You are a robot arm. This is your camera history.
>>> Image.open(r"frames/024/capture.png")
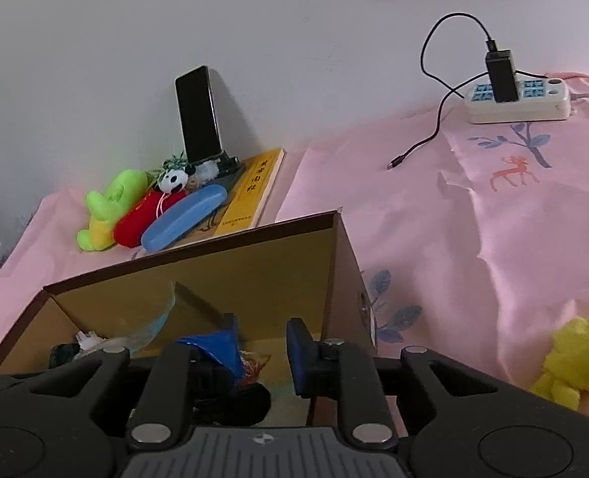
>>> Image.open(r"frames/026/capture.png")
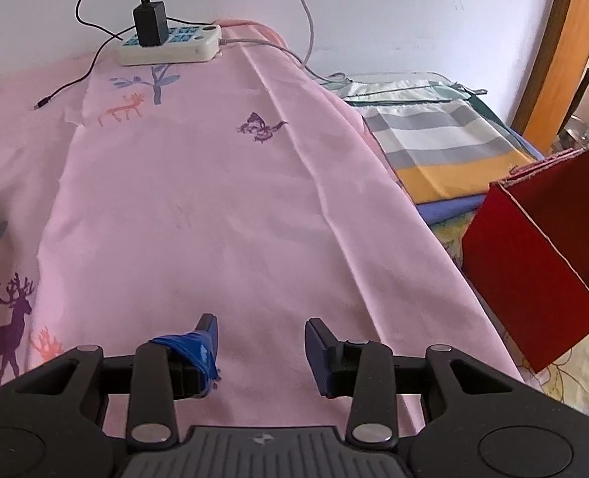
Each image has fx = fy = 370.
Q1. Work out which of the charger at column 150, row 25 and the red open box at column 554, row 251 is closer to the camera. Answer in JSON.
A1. {"estimate": "red open box"}

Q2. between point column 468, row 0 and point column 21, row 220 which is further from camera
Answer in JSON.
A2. {"estimate": "point column 468, row 0"}

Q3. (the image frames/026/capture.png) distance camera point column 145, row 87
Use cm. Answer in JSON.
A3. {"estimate_cm": 46.4}

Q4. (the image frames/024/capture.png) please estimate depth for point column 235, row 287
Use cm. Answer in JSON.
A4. {"estimate_cm": 29.1}

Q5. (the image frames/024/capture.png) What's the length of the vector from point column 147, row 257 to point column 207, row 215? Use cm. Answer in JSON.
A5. {"estimate_cm": 26.0}

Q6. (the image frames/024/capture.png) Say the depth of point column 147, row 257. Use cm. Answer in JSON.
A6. {"estimate_cm": 29.3}

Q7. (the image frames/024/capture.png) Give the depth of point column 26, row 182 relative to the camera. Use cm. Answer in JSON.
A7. {"estimate_cm": 79.4}

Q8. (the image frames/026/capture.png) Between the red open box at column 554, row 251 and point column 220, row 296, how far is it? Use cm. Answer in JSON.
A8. {"estimate_cm": 30.9}

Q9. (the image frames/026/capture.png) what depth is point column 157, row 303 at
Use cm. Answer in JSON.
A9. {"estimate_cm": 25.7}

